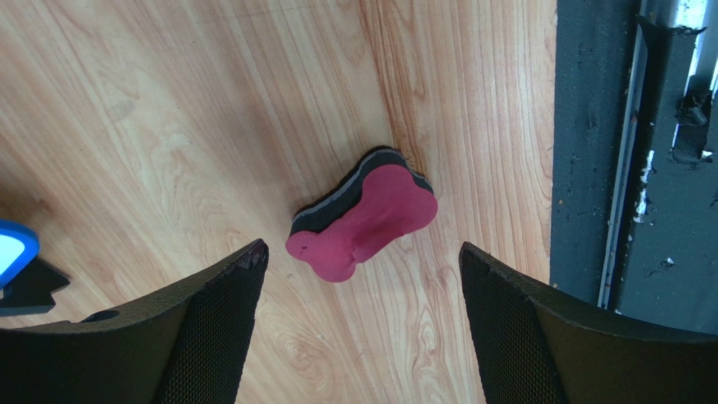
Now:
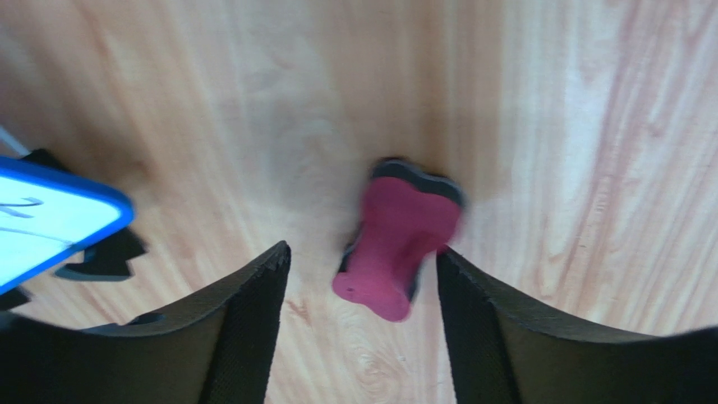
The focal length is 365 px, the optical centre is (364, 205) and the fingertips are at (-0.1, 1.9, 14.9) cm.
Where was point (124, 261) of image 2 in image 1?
[49, 293]
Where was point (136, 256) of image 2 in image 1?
[60, 287]
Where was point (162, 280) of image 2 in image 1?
[93, 308]
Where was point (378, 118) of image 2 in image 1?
[219, 124]
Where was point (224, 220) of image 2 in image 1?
[129, 237]
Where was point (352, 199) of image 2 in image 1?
[225, 196]
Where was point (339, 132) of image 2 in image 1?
[194, 141]
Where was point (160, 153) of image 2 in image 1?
[56, 188]
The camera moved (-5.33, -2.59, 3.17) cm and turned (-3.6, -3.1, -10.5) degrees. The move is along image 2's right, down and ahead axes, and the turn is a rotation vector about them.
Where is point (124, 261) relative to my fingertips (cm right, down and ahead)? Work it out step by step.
Match in image 1: (49, 293)
Lens distortion: small
Without the rotation = (49, 293) rotated by (3.6, 3.1, 10.5) degrees = (76, 212)
Shift in y = 212 - 261 = -49 px
Pixels from centre = 212 - 205 = 7 px
Depth = (focal length * move down - pixels from centre * move ahead) / shift = (365 * (-2.59) - 7 * 3.17) / (-49) = (-945.35 - 22.19) / (-49) = -967.54 / (-49) = 19.7 cm
Right of the camera = (x - centre x) * depth / focal length = (124 - 364) * 19.7 / 365 = -13.0 cm
Down from the camera = (y - centre y) * depth / focal length = (261 - 205) * 19.7 / 365 = 3.0 cm
From the fingertips = (right, down, depth) - fingertips = (-13.0, 3.0, 19.7) - (-0.1, 1.9, 14.9) = (-12.9, 1.1, 4.8) cm
If I closed now, would that point be between the fingertips? no
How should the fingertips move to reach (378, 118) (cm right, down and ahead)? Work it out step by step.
Match in image 1: (219, 124)
Lens distortion: small
Without the rotation = (219, 124) rotated by (3.6, 3.1, 10.5) degrees = (258, 78)
Shift in x = 258 - 378 = -120 px
Pixels from centre = 258 - 364 = -106 px
Depth = (focal length * move right - pixels from centre * move ahead) / shift = (365 * (-5.33) - (-106) * 3.17) / (-120) = (-1945.45 - (-336.02)) / (-120) = -1609.43 / (-120) = 13.4 cm
Right of the camera = (x - centre x) * depth / focal length = (378 - 364) * 13.4 / 365 = 0.5 cm
Down from the camera = (y - centre y) * depth / focal length = (118 - 205) * 13.4 / 365 = -3.2 cm
From the fingertips = (right, down, depth) - fingertips = (0.5, -3.2, 13.4) - (-0.1, 1.9, 14.9) = (0.6, -5.1, -1.5) cm
If I closed now, would that point be between the fingertips? no
